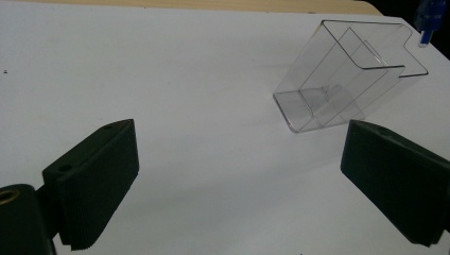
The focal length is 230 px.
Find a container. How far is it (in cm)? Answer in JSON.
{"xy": [340, 80], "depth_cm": 19.9}
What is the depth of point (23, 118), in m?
0.19
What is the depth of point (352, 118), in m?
0.29
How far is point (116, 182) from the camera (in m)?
0.08
